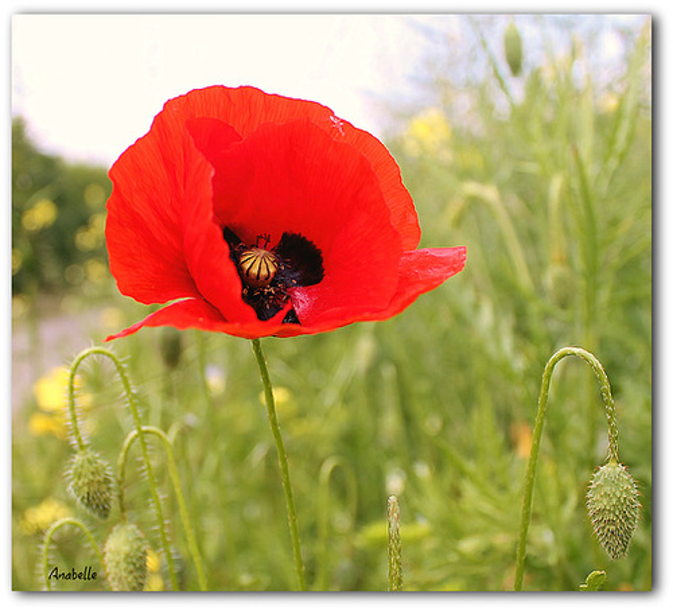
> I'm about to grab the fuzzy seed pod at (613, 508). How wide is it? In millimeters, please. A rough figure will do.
11
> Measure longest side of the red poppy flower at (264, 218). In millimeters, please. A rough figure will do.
74
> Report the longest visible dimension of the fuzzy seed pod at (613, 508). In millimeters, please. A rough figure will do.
20
